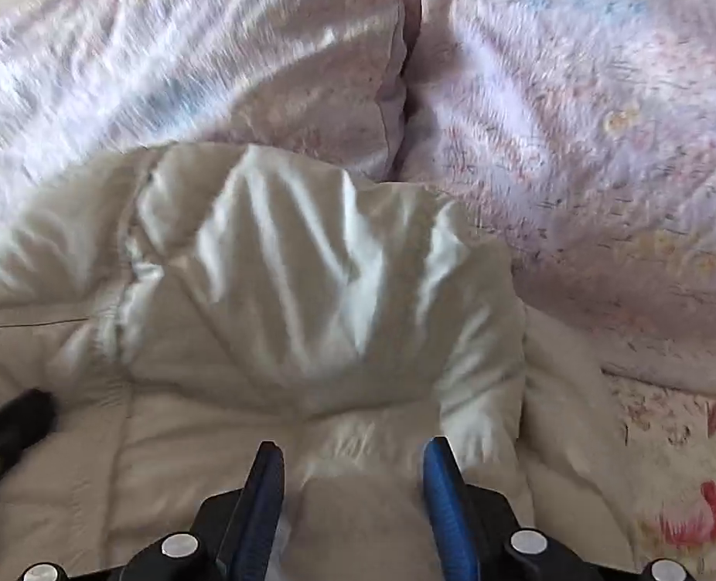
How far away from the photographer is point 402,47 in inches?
10.19

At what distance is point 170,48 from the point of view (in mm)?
272

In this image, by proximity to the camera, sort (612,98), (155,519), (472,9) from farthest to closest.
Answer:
(472,9), (612,98), (155,519)

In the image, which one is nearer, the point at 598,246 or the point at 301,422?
the point at 301,422

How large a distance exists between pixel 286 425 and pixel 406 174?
18.1cm

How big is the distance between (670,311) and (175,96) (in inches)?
12.83

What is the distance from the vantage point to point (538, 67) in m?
0.218

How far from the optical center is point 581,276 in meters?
0.230

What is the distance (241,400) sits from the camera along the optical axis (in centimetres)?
14.4

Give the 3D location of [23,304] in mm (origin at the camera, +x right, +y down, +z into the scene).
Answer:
(-124, 3, 145)

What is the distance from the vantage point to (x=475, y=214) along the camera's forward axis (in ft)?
0.836

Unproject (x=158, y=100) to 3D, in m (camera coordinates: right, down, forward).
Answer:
(-0.135, -0.132, 0.286)

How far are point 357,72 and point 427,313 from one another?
0.639 feet

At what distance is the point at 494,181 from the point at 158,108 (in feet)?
0.732

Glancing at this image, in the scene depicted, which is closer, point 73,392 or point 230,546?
point 230,546

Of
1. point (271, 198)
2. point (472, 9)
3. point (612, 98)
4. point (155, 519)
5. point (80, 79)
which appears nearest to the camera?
point (155, 519)

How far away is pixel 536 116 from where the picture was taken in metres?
0.223

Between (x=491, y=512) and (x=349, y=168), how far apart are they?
0.723 feet

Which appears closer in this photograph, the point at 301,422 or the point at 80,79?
the point at 301,422

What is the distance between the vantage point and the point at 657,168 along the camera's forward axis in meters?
0.200

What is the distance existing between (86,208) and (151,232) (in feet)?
0.153

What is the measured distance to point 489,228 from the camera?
0.253 m

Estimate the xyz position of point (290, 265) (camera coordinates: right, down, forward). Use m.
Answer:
(-0.019, -0.007, 0.132)
